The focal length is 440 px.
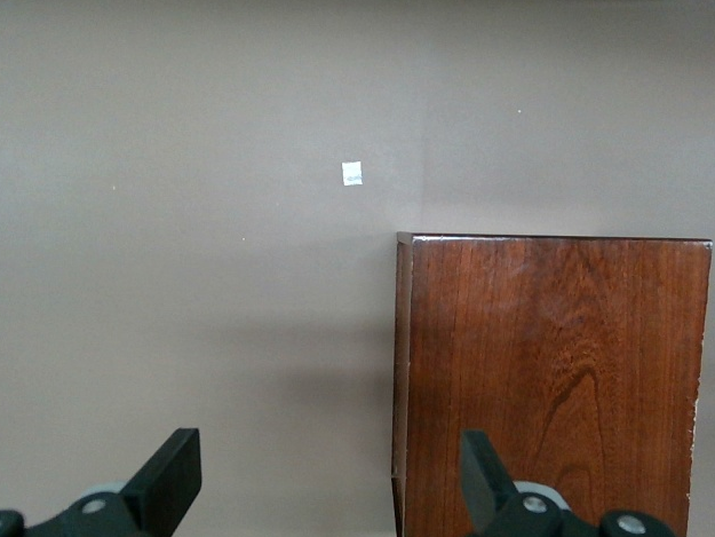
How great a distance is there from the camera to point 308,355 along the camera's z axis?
594mm

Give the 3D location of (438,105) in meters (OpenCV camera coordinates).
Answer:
(0.103, -0.207, 0.565)

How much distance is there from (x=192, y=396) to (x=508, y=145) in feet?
1.75

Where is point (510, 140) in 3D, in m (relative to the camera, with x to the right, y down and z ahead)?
(0.196, -0.164, 0.567)

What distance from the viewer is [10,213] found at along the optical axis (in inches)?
23.03

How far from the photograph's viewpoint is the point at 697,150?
22.21 inches

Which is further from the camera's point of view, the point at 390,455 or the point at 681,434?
the point at 390,455

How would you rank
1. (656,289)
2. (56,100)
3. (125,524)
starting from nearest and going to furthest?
(125,524) < (656,289) < (56,100)

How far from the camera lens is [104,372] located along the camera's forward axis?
601 millimetres

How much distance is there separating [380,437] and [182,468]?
50.2cm

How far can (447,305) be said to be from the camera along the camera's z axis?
0.37 m

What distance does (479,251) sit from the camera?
0.37 m

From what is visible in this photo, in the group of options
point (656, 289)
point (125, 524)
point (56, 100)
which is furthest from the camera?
point (56, 100)

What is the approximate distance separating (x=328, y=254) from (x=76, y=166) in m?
0.35

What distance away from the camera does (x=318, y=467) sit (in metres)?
0.61

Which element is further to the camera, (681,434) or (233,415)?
(233,415)

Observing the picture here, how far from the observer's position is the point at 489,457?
4.89 inches

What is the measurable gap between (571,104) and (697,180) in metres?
0.19

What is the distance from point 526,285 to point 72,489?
66.3cm

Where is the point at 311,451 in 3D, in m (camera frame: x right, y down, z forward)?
(-0.063, 0.251, 0.604)

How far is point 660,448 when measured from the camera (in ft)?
1.26

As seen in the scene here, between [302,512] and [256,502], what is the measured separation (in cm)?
6.5

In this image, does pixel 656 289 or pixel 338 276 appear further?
pixel 338 276
